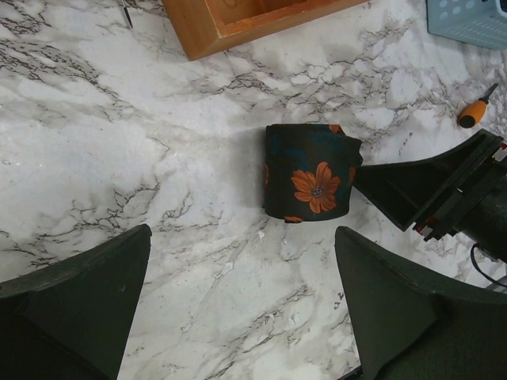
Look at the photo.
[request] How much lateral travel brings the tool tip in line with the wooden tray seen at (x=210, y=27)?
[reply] 2 centimetres left
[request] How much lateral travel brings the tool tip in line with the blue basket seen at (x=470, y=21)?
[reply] 28 centimetres right
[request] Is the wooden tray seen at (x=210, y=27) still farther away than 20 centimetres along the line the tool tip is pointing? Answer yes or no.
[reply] no
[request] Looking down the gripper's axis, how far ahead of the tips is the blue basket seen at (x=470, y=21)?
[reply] 33 centimetres
